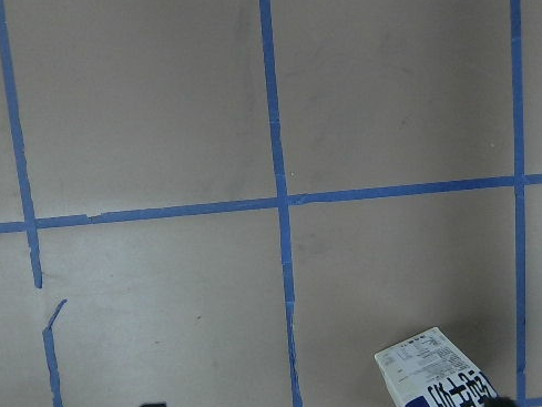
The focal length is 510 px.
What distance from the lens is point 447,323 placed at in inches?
20.56

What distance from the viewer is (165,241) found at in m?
0.508

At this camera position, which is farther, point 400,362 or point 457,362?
point 400,362

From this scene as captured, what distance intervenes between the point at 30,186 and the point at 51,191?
2.0cm

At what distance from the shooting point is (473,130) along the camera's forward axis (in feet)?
1.641

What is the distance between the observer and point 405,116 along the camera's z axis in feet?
1.633

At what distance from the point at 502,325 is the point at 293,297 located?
222 mm

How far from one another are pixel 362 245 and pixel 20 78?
363 mm

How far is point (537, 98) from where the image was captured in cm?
49.7

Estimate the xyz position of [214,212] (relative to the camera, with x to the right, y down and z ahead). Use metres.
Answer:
(-0.055, 0.009, 0.506)

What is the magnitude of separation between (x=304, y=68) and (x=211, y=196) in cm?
15.2

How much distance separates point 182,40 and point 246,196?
0.158 metres

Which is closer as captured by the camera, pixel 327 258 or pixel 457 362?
pixel 457 362

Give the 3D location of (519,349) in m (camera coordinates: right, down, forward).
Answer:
(0.262, 0.155, 0.527)

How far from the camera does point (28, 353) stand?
1.700 feet

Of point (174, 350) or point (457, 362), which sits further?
point (174, 350)

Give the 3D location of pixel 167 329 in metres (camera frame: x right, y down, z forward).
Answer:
(-0.104, 0.128, 0.518)

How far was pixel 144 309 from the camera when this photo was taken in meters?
0.516

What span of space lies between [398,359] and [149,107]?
341mm

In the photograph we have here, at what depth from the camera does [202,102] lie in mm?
493

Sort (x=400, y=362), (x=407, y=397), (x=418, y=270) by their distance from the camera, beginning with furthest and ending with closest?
1. (x=418, y=270)
2. (x=400, y=362)
3. (x=407, y=397)

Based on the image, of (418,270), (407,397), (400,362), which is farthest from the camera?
(418,270)

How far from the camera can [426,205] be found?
508mm
